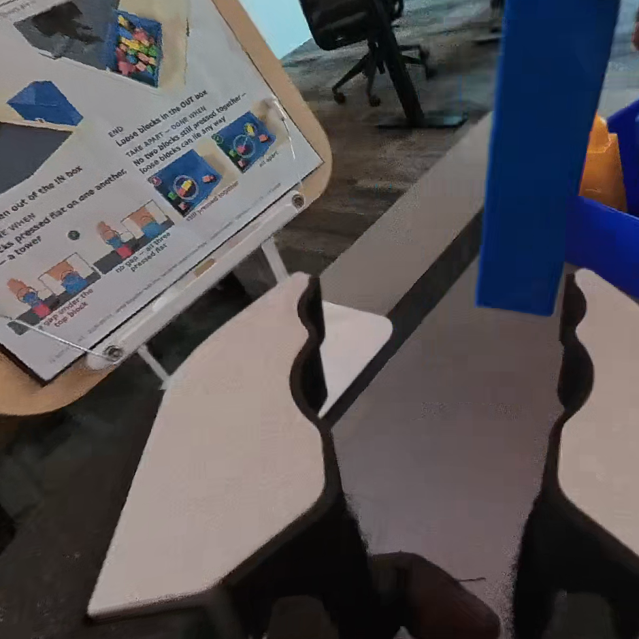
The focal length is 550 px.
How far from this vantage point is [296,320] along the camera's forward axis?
0.111 metres

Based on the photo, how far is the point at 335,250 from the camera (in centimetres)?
220.2

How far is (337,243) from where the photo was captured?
2235 mm

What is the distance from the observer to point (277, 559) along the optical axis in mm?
69

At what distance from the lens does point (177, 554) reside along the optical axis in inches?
2.83

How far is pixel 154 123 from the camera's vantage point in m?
0.448

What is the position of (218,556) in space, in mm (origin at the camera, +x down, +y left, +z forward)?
(28, 11, 70)

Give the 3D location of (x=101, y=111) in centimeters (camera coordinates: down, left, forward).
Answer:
(-14.8, 14.6, 43.1)

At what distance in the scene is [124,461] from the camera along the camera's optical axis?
0.285 ft

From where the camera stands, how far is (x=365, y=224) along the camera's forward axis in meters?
2.248

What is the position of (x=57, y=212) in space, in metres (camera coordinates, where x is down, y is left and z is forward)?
(-0.073, 0.169, 0.422)

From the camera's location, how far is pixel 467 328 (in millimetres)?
511

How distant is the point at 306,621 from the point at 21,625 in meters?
0.031
